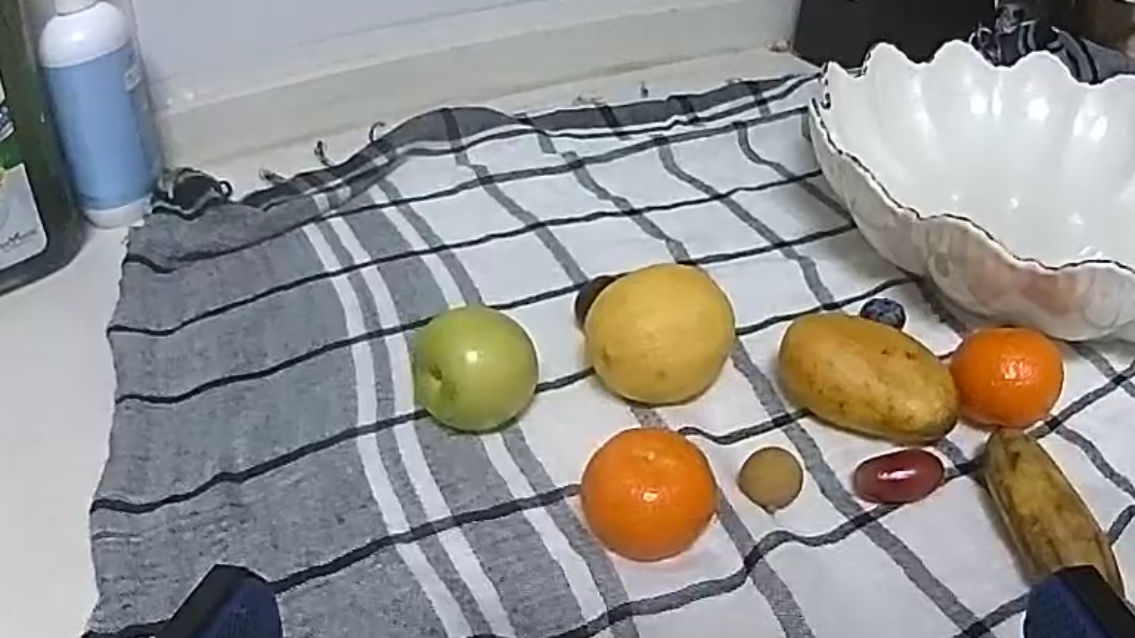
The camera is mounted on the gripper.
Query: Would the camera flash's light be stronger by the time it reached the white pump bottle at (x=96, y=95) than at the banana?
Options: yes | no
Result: no
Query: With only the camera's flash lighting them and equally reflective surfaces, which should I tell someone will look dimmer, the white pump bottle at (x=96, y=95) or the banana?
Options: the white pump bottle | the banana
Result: the white pump bottle
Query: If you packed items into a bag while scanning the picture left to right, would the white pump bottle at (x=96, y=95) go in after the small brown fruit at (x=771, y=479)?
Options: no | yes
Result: no
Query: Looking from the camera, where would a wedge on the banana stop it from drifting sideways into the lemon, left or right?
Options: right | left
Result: left
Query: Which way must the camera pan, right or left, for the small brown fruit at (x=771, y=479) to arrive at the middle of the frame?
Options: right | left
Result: right
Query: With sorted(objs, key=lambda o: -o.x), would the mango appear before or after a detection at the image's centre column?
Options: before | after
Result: before
